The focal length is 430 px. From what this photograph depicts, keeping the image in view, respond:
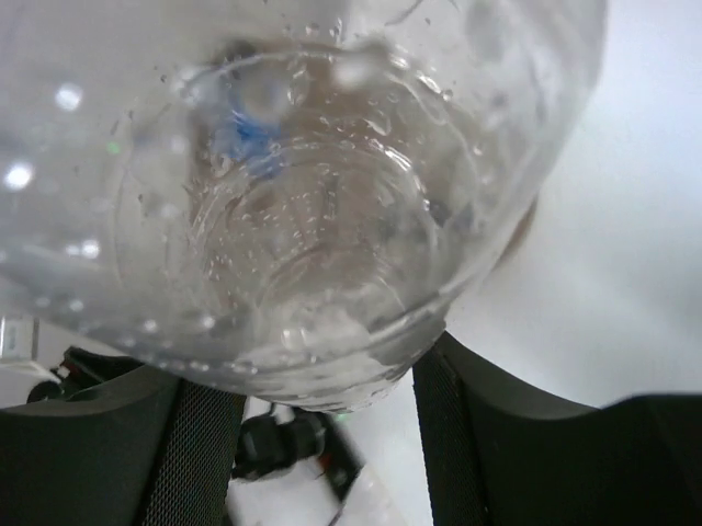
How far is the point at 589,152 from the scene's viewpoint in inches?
12.68

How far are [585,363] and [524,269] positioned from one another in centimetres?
9.0

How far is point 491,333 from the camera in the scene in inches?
16.08

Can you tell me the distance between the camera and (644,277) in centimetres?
29.7

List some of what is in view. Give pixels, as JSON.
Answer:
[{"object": "clear bottle", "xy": [296, 186]}]

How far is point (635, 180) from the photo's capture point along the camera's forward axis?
297 mm

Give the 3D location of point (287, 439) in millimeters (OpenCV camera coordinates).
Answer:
(-93, 249, 625)

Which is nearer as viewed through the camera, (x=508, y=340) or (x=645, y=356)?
(x=645, y=356)

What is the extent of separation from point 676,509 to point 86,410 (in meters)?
0.070

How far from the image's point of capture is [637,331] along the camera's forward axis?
0.302 metres

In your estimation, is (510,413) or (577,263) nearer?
(510,413)

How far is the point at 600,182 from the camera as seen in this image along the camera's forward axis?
1.038 feet

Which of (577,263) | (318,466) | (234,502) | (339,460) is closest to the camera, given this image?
(577,263)

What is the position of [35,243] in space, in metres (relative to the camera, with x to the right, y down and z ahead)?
(-0.135, -0.011, 0.182)

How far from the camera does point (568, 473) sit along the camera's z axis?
0.046 metres

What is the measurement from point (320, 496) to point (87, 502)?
747 mm

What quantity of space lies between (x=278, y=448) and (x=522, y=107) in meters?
0.533

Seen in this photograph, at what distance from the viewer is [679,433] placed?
1.26 inches
